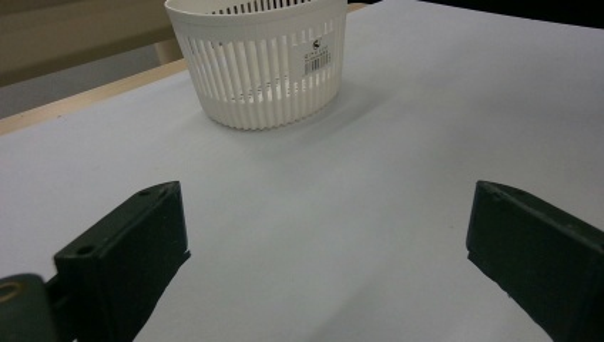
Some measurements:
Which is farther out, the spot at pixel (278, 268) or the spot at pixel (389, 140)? spot at pixel (389, 140)
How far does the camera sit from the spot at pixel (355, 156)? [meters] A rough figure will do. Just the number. 0.26
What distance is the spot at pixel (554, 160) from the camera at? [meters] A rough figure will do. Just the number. 0.24
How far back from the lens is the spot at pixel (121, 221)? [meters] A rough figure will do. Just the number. 0.07
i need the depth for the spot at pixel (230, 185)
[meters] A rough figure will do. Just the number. 0.24
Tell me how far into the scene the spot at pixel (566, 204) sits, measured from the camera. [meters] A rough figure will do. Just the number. 0.21
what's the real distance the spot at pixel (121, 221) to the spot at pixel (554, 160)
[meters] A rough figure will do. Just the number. 0.30
